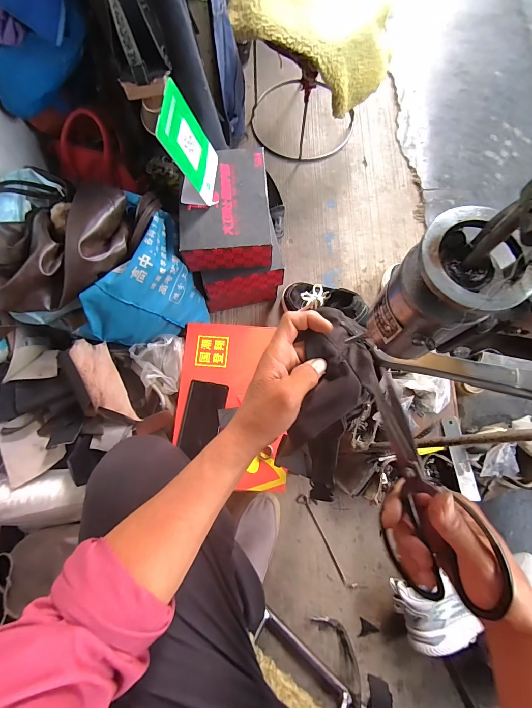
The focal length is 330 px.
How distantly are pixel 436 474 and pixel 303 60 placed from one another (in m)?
0.866

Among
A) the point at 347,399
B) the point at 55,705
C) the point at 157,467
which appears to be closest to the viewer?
the point at 55,705

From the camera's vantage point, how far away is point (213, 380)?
0.651 meters

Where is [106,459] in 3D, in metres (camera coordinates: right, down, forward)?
(-0.184, 0.122, 0.383)

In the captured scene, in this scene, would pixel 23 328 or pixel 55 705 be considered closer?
pixel 55 705

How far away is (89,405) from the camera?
59.1 cm

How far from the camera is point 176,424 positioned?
0.629 m

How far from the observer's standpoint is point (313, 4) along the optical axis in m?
0.640

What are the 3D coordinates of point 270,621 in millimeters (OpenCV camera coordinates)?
(8, 510, 633)

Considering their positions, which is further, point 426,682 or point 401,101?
point 401,101

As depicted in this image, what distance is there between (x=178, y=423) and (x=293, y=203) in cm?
62.9

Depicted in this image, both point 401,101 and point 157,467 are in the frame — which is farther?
point 401,101

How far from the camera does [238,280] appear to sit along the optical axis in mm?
683

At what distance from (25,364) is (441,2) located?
142.7cm

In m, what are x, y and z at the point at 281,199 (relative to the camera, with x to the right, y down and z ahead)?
(0.039, -0.390, 0.838)

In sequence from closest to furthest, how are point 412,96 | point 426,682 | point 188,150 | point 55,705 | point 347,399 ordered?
point 55,705
point 347,399
point 188,150
point 426,682
point 412,96

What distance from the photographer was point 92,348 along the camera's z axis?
22.85 inches

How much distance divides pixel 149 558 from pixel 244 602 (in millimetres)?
353

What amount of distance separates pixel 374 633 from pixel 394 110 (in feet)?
4.091

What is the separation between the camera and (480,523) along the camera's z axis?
0.817 feet

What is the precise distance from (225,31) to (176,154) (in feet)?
1.060

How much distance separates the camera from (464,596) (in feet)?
0.867

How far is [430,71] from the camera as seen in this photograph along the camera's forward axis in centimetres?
91.5
